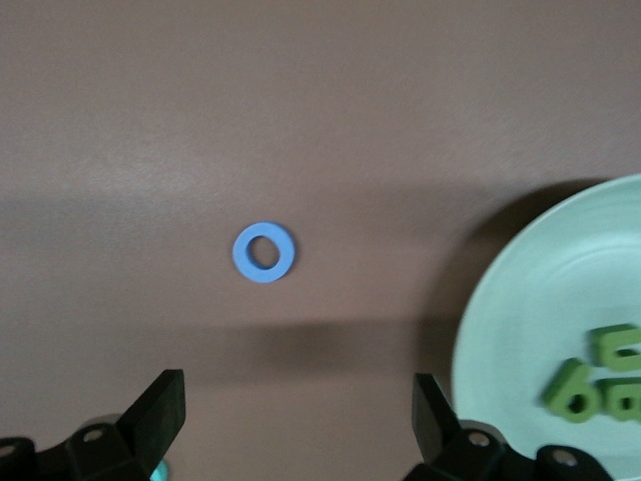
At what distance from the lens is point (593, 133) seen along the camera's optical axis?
0.674ft

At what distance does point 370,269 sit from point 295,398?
88 millimetres

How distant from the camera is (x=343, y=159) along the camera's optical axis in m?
0.209

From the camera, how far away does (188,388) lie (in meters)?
0.226

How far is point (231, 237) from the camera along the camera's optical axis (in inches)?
8.47

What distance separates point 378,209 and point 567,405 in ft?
0.499

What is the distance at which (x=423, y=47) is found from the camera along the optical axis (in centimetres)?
20.2

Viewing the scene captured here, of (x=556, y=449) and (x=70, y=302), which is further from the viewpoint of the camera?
(x=70, y=302)

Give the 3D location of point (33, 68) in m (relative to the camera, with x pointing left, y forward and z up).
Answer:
(0.155, 0.206, 0.094)

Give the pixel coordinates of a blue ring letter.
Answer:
(263, 253)

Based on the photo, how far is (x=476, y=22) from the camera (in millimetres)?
200

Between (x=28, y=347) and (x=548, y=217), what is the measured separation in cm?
29.3

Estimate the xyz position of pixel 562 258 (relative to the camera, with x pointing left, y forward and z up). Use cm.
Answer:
(-12.7, 20.5, -0.7)

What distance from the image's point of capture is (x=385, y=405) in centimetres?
22.6

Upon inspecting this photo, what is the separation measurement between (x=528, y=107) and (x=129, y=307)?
245 mm

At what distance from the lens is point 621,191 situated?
189 mm

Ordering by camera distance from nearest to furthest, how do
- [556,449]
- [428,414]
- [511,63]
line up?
[556,449] < [428,414] < [511,63]
